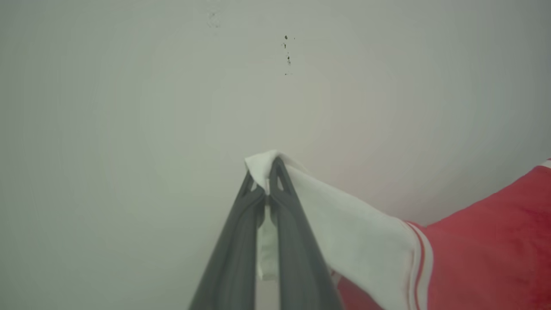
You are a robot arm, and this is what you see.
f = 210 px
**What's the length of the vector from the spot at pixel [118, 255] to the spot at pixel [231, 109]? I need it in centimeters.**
My estimate is 25.2 centimeters.

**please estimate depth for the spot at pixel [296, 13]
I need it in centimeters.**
Depth: 27.8 centimeters.

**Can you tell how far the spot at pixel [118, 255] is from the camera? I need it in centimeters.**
About 27.8 centimeters from the camera.

